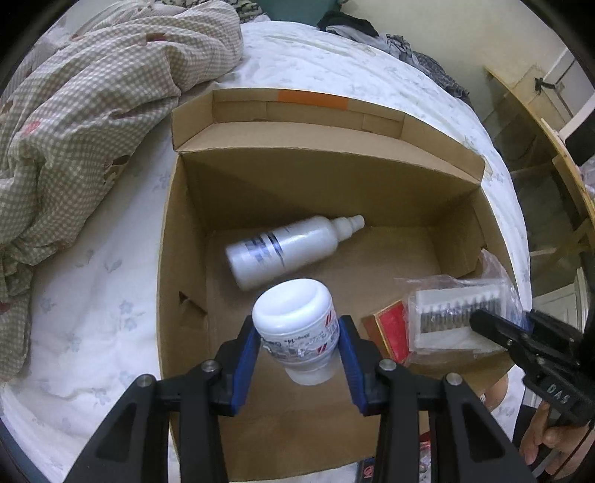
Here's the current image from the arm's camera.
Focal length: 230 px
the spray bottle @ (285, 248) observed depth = 7.2 in
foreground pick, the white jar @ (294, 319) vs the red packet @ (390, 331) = the white jar
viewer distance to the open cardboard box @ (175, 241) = 4.5 in
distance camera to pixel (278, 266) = 7.2 in
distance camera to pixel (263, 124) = 9.1 in
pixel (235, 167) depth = 5.5 in
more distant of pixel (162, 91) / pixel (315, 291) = pixel (162, 91)
